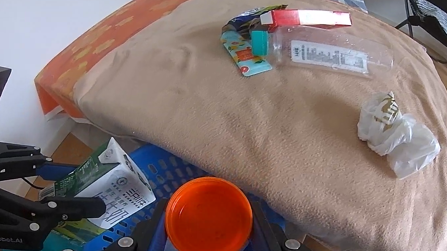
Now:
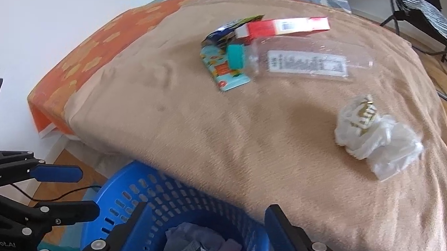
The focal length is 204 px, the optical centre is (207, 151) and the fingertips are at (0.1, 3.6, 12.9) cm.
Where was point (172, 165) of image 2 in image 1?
[189, 150]
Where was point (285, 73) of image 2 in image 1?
[307, 64]
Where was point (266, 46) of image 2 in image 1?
[290, 35]
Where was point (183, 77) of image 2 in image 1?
[202, 60]
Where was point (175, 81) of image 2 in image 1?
[194, 65]
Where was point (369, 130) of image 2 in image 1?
[392, 126]
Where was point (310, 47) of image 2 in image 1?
[332, 40]
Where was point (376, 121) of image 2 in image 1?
[398, 118]
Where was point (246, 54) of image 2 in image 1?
[270, 41]
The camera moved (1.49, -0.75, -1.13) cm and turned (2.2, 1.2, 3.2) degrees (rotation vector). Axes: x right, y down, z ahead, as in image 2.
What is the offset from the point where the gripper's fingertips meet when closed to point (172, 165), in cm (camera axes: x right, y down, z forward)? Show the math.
Same point in image 1: (189, 150)
Lens distortion: small
Corrected for the turn = (189, 150) rotated by (-2.2, -1.2, -3.2) degrees = (185, 159)
Disparity in x = 185 − 172 = 13 px
Pixels from centre = 185 − 207 = -22 px
Depth = (focal length × move right − pixels from centre × move ahead) ÷ disparity = (204 × 1.49 − (-22) × (-1.13)) ÷ 13 = (303.96 − 24.86) ÷ 13 = 279.1 ÷ 13 = 21.5 cm
Right of the camera = (x − centre x) × depth ÷ focal length = (172 − 207) × 21.5 ÷ 204 = -3.7 cm
Down from the camera = (y − centre y) × depth ÷ focal length = (165 − 151) × 21.5 ÷ 204 = 1.5 cm
From the fingertips = (right, down, depth) − fingertips = (-3.7, 1.5, 21.5) − (0.1, 3.6, 12.9) = (-3.8, -2.1, 8.6) cm
Between the fingers? no
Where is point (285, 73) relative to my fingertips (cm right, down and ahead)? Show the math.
Same point in image 1: (307, 64)
Lens distortion: too large to triangulate
Depth by eye ≈ 24.1 cm
Right of the camera ≈ 10.3 cm
Down from the camera ≈ -10.3 cm
From the fingertips = (right, down, depth) − fingertips = (10.3, -10.3, 24.1) − (0.1, 3.6, 12.9) = (10.2, -13.9, 11.2) cm
Between the fingers? no
